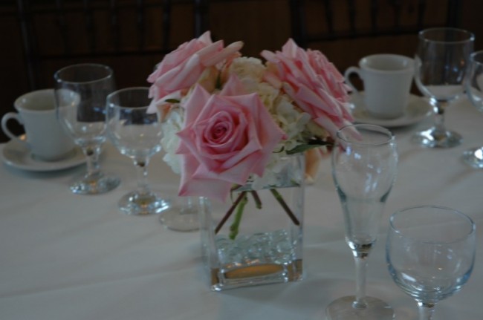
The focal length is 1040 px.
Q: how long the clear drinking glass at (x=86, y=119) is, in m? Answer in JSON.
A: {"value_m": 0.18}
Q: nearer the camera? the white mug at (x=384, y=83) or the clear glass vase at (x=256, y=230)
Answer in JSON.
A: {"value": "clear glass vase"}
Q: What's the length of the vector from the clear drinking glass at (x=86, y=119) to the white saucer at (x=405, y=119), in m? Answer in JSON.
A: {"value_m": 0.47}
Q: Planning a pinch grasp on the white mug at (x=384, y=83): how wide is it, in m? Answer in JSON.
A: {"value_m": 0.09}
Q: Need the white saucer at (x=405, y=119)'s length. (Unit: m) Answer in JSON.
A: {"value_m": 0.12}
Q: Range to the white saucer at (x=405, y=119), in m? Answer in JSON.
A: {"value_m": 1.54}
